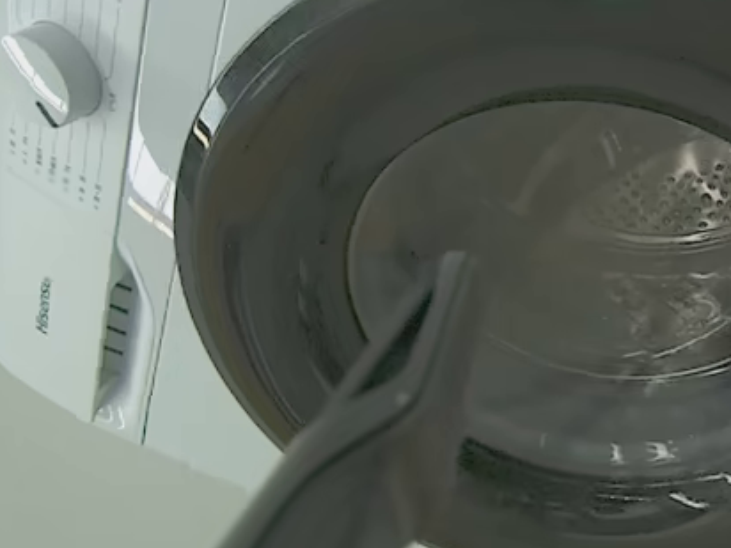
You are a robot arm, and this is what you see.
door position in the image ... [607, 259]
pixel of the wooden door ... Wooden door not found.
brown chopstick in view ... No.
